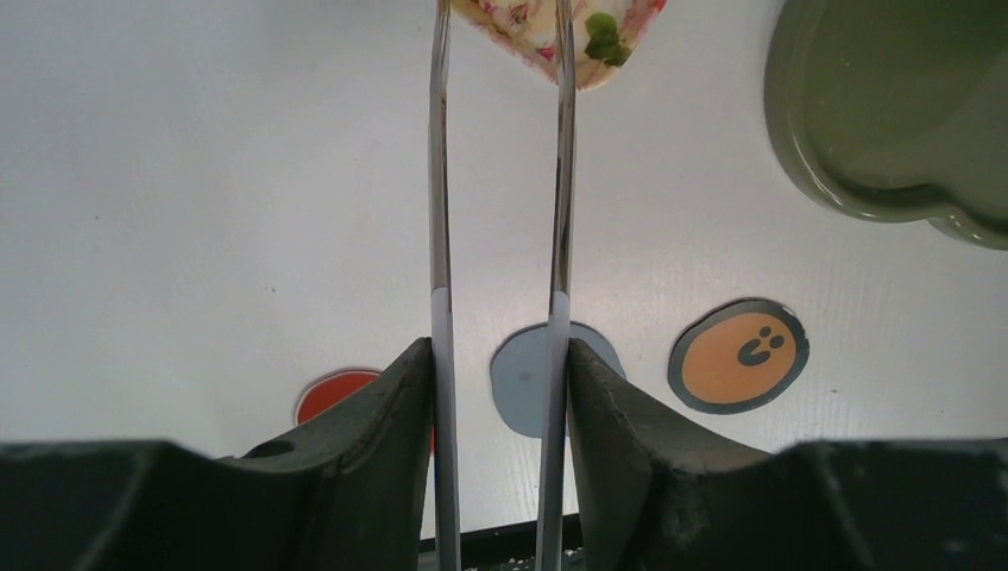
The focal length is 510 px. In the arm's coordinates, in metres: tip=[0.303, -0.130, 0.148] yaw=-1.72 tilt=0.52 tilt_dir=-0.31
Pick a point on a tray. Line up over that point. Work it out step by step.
Tray: pixel (502, 24)
Spot straight below the gripper: (480, 228)
Error right in the image ≈ 0.012 m
Error up in the image ≈ 0.100 m
Image right, in the arm's axes = (cos(yaw), sin(yaw)) = (cos(-1.72), sin(-1.72)) = (-0.149, -0.989)
Image up, in the arm's axes = (-sin(yaw), cos(yaw)) = (0.989, -0.149)
Move = error right * image right + error up * image up = 0.012 * (-0.149, -0.989) + 0.100 * (0.989, -0.149) = (0.097, -0.027) m
New position = tip + move = (0.303, -0.130) + (0.097, -0.027) = (0.400, -0.157) m
Distance to move = sqrt(0.097^2 + (-0.027)^2) = 0.101 m
Lined up before moving (within 0.02 m)? 0.101 >= 0.02, so no
